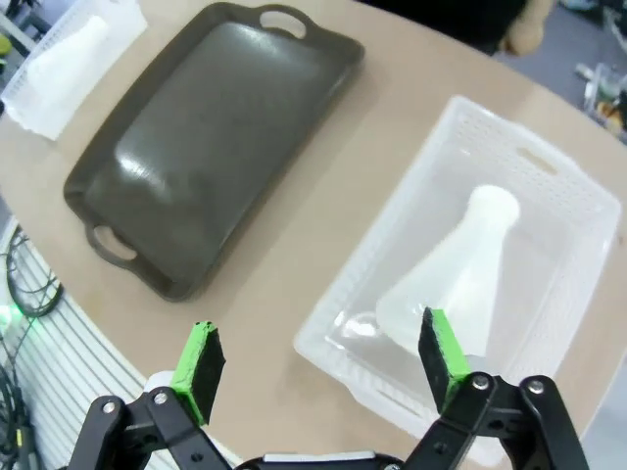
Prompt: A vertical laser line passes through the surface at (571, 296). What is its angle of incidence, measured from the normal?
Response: 89 degrees

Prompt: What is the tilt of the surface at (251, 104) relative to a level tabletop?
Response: 0 degrees

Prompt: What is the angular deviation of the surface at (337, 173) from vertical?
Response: 90 degrees

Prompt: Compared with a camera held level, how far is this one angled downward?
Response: 74 degrees

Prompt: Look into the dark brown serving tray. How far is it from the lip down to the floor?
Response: 0.025 metres

